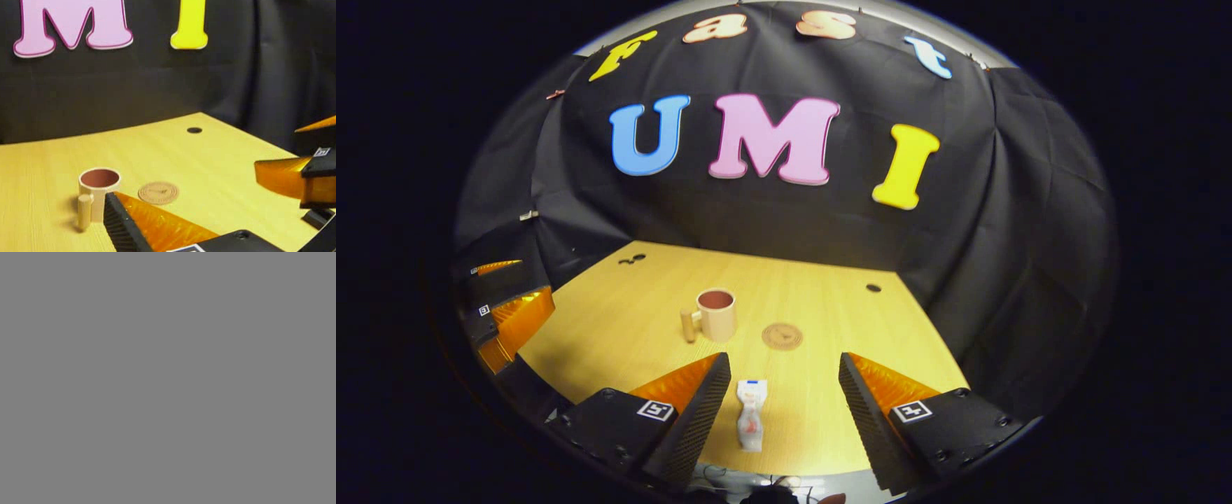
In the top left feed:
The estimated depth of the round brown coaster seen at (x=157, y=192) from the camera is 57.5 centimetres.
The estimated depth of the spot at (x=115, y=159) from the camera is 69.3 centimetres.
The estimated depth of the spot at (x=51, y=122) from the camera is 70.3 centimetres.
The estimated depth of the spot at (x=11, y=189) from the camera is 48.9 centimetres.
